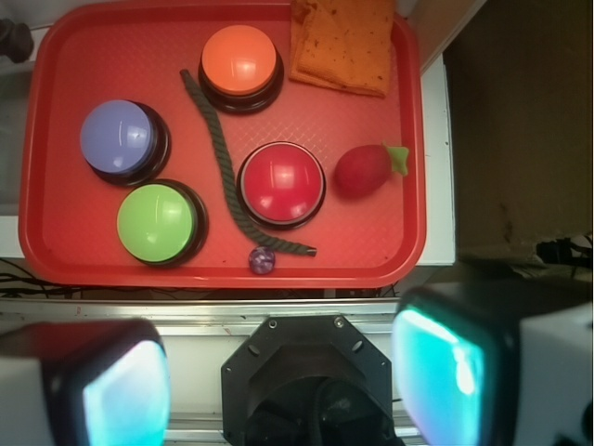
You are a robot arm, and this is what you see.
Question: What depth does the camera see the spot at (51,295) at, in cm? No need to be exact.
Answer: Roughly 30cm

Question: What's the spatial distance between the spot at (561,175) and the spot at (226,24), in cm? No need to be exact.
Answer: Roughly 36cm

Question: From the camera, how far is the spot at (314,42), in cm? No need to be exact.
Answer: Roughly 30cm

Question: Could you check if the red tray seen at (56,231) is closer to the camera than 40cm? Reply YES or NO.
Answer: YES

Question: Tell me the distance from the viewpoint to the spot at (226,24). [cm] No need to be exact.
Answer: Roughly 32cm

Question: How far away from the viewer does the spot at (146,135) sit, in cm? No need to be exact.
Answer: Roughly 28cm

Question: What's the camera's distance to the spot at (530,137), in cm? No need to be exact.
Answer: Roughly 28cm

